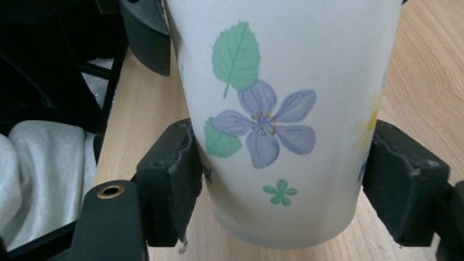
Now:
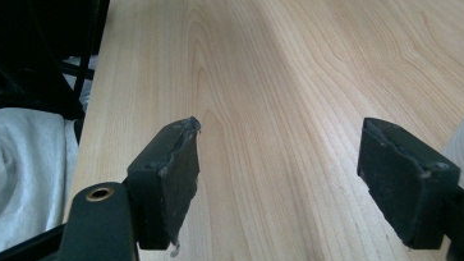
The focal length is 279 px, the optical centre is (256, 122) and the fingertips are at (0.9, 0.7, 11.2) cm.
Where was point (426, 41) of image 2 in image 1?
out of view
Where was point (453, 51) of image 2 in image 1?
out of view
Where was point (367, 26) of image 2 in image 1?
[410, 53]
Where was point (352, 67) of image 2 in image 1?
[393, 100]
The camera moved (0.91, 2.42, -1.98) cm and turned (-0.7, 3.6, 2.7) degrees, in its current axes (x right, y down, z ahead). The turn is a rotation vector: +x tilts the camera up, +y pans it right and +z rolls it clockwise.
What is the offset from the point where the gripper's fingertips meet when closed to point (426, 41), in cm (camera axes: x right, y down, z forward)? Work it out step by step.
In image 1: out of view, so can't triangulate
Estimated depth ≈ 24.7 cm
Right of the camera ≈ 15.2 cm
Down from the camera ≈ -7.2 cm
Offset = (right, down, depth) - fingertips = (15.2, -7.2, 24.7) - (0.9, 0.7, 11.2) = (14.3, -7.9, 13.5) cm
Between the fingers? no
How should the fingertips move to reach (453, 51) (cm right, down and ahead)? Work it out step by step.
In image 1: out of view, so can't triangulate
Estimated depth ≈ 23.5 cm
Right of the camera ≈ 16.8 cm
Down from the camera ≈ -6.0 cm
Offset = (right, down, depth) - fingertips = (16.8, -6.0, 23.5) - (0.9, 0.7, 11.2) = (15.9, -6.7, 12.3) cm
Between the fingers? no
